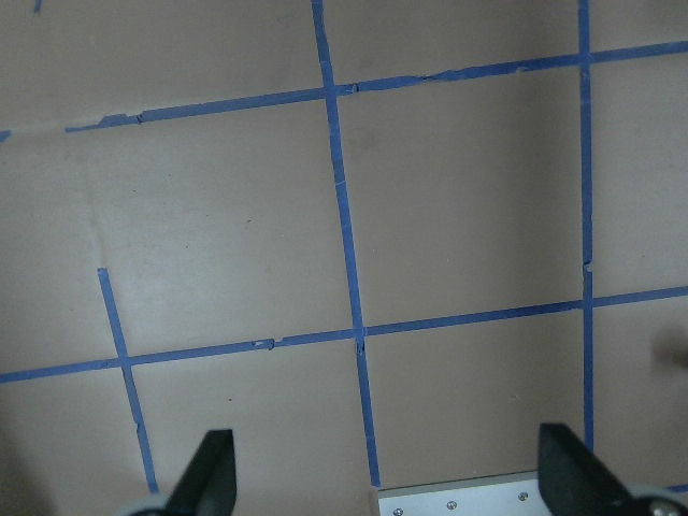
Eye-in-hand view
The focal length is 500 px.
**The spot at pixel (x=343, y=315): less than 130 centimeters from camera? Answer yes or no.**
yes

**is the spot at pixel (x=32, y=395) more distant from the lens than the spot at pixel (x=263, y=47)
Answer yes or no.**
yes

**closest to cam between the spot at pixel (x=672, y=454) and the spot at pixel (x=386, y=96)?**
spot at pixel (x=386, y=96)

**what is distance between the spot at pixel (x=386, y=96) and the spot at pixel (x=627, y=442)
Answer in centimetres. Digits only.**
46.5

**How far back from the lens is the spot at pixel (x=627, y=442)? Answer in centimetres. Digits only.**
56.2

